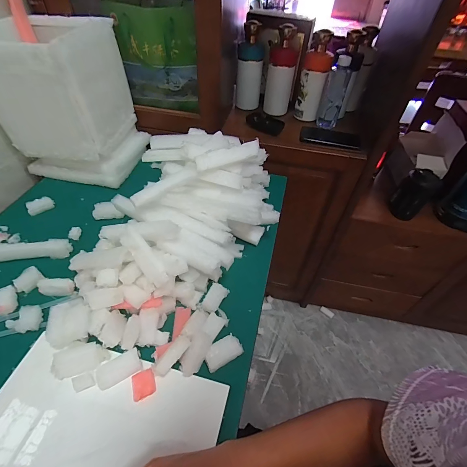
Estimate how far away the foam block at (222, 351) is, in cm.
41.8
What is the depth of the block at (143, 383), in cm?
37.7
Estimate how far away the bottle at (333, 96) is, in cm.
77.6
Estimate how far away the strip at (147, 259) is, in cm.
44.1
